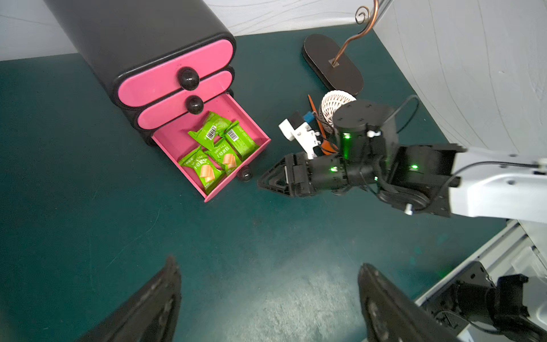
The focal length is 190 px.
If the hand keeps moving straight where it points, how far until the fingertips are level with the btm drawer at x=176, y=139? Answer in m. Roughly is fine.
0.30 m
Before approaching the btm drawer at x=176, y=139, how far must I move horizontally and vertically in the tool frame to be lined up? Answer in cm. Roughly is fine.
Left 19 cm, down 4 cm
